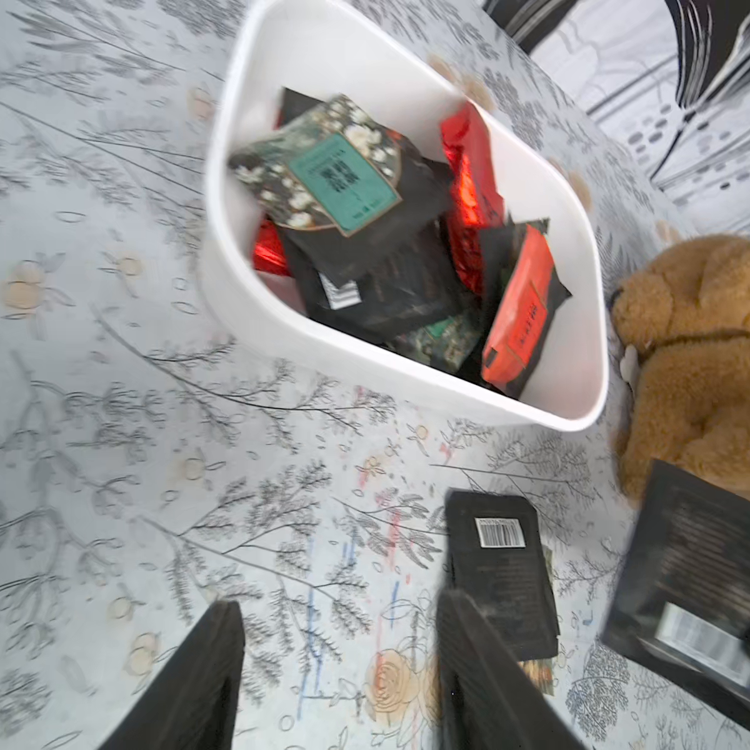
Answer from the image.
If the photo were mistakenly rotated 180 degrees and then flipped left-to-right, which side of centre would the plush toy be on, left or right? Answer: Right
Should a rope on the plush toy be pulled leftwards to centre it in the frame? Answer: Yes
Is the barcode tea bag at [498, 558] closer to the left or right edge of the photo? Answer: Right
If you had to point to where the barcode tea bag at [498, 558] is, would you point left or right of centre? Answer: Right
